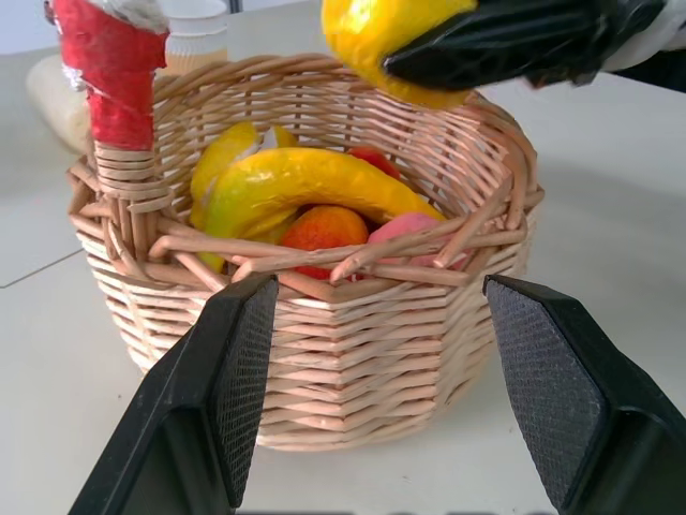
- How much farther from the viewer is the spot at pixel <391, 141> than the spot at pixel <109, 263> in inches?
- About 5.5 in
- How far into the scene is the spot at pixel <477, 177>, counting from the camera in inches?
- About 9.1 in
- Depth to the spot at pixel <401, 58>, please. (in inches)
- About 5.4 in
